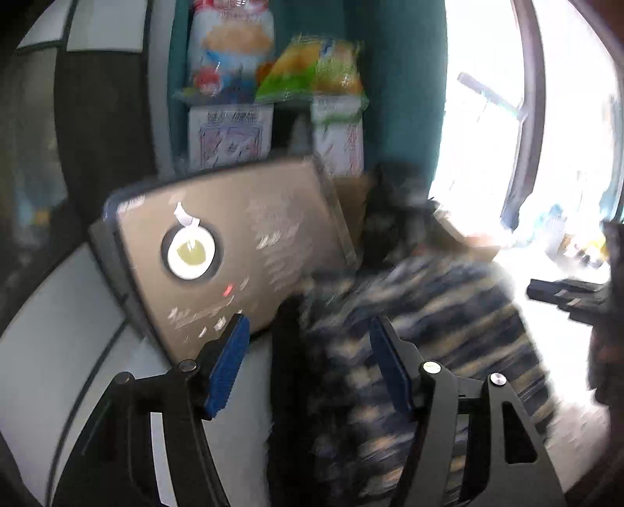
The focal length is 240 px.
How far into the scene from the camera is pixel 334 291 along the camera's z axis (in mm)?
192

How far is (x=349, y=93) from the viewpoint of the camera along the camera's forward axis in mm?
261

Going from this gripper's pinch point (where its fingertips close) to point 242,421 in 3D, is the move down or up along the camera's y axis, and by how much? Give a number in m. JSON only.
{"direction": "down", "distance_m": 0.094}

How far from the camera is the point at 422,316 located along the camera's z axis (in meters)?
0.160

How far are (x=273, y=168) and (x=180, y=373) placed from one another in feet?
0.678

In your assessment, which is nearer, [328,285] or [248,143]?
[328,285]

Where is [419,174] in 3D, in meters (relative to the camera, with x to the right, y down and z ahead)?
(0.183, -0.134, 0.346)

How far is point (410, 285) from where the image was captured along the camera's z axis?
183mm

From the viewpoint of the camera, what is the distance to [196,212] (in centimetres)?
18.4

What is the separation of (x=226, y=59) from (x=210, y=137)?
128 millimetres

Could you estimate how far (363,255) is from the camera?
0.300 meters

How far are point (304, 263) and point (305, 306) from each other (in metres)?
0.067

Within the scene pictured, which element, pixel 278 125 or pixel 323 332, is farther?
pixel 278 125

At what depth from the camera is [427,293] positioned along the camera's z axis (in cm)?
17.4

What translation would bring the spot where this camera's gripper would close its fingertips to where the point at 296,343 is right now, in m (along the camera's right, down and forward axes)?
(-0.009, 0.032, 0.045)

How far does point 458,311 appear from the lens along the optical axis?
0.162 meters

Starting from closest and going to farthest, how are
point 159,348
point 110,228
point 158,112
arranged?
point 110,228 < point 159,348 < point 158,112

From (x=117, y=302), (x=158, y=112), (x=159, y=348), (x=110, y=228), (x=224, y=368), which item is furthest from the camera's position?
(x=158, y=112)

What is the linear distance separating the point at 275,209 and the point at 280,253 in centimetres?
4.4

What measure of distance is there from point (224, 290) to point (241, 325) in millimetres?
109

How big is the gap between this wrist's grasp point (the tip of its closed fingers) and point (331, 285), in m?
0.071

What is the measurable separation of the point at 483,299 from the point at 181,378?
223mm

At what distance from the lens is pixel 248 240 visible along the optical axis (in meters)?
0.212

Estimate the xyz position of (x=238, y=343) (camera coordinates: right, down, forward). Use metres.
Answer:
(-0.029, 0.036, 0.092)

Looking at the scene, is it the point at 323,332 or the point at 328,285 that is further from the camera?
the point at 328,285

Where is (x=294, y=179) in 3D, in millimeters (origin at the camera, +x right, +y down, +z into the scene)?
(-14, -81, 242)

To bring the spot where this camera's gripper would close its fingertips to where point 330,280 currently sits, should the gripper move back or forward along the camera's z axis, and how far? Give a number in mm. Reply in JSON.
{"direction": "forward", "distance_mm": 75}
